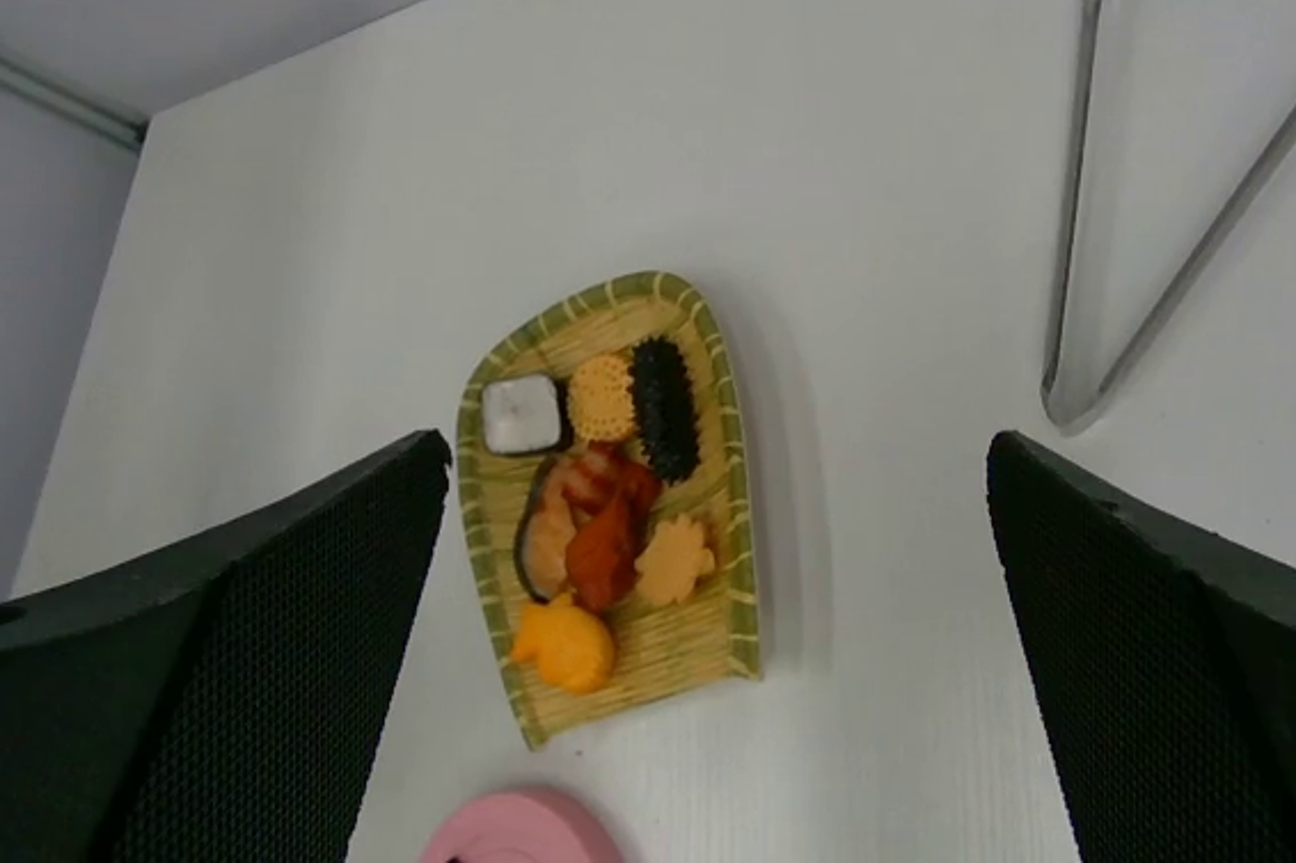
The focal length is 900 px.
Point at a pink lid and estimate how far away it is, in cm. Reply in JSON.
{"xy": [516, 827], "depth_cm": 41.2}
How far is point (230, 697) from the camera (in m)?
0.08
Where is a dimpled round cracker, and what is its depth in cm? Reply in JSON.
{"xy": [603, 415], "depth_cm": 46.4}
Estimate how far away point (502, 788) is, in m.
0.44
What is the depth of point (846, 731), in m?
0.37
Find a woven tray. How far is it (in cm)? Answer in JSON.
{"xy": [683, 646], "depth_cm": 39.4}
